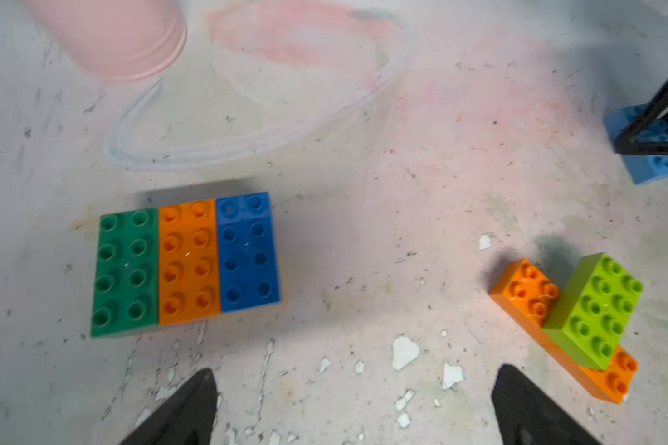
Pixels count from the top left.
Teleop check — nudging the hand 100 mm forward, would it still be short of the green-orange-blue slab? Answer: No
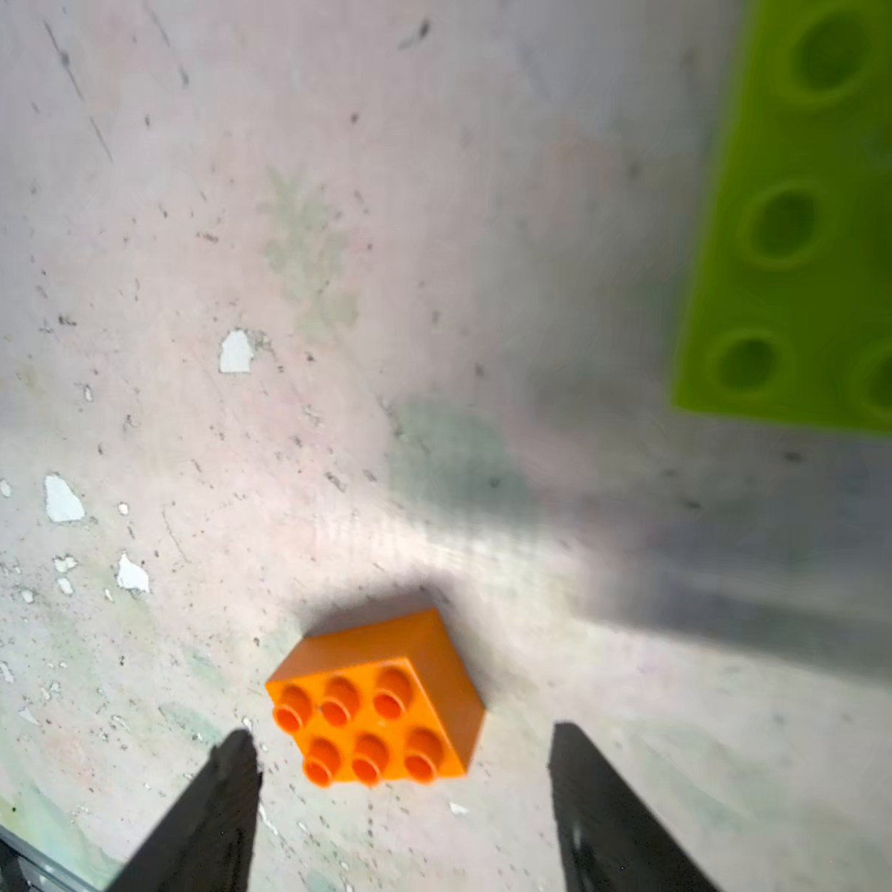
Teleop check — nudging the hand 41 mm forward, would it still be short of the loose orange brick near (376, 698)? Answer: No
